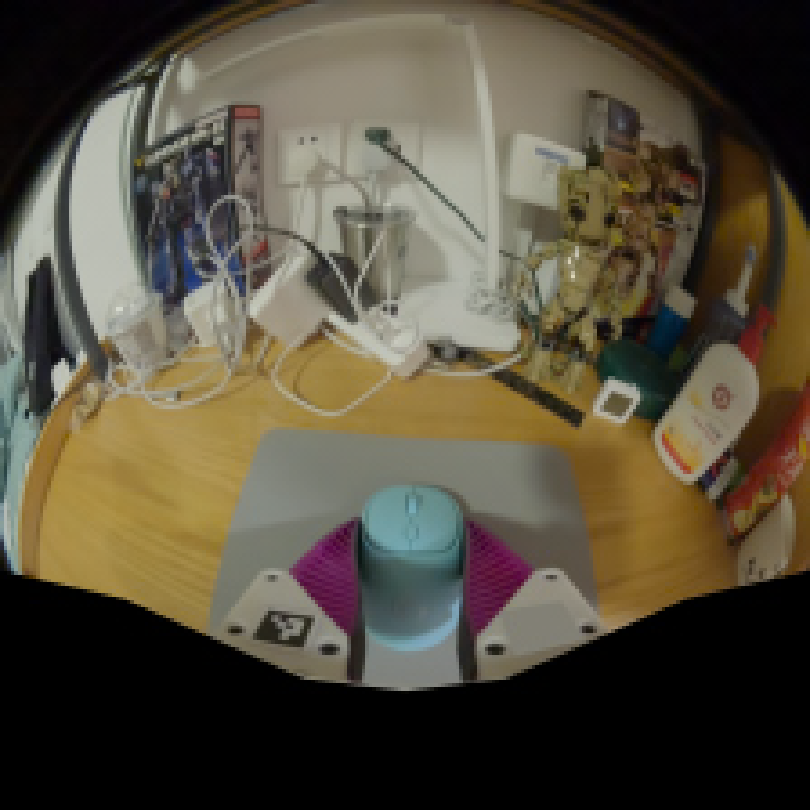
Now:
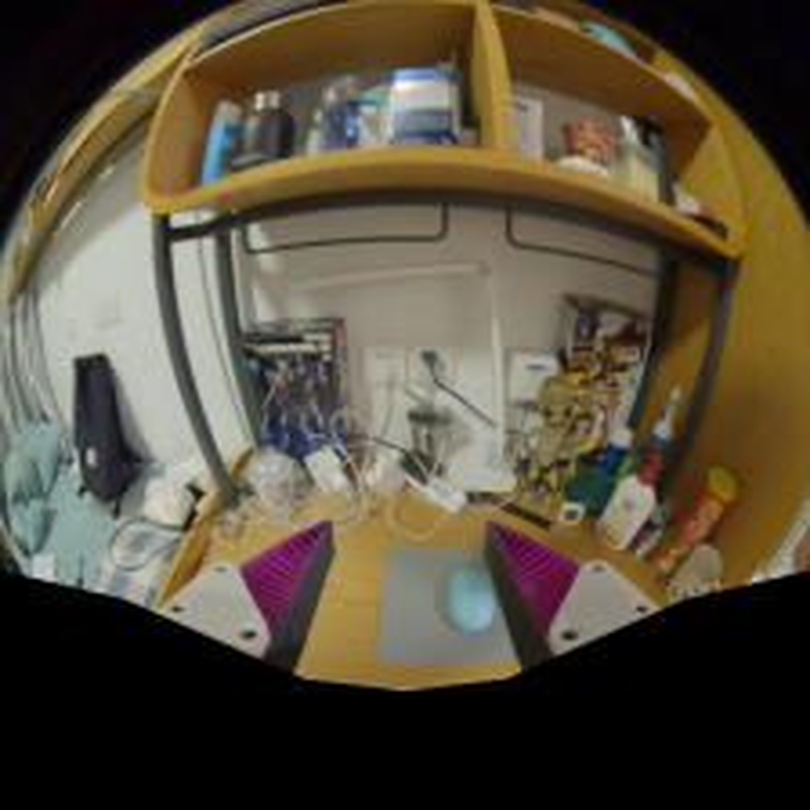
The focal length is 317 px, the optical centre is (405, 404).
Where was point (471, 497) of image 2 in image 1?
[437, 351]
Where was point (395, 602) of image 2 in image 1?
[253, 547]
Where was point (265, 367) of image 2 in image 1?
[152, 180]
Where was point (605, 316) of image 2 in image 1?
[647, 121]
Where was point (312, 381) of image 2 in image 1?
[200, 178]
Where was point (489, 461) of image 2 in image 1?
[474, 299]
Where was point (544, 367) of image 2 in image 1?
[564, 158]
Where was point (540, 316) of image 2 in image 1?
[553, 106]
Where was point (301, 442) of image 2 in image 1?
[190, 279]
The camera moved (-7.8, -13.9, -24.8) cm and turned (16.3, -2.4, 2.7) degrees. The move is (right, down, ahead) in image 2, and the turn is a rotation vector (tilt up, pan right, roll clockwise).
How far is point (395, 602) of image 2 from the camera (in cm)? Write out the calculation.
Same point in image 1: (253, 547)
Lens distortion: too large to triangulate
Estimated depth ≈ 39.9 cm
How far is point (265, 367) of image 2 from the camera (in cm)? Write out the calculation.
Same point in image 1: (152, 180)
Lens distortion: too large to triangulate
Estimated depth ≈ 54.6 cm
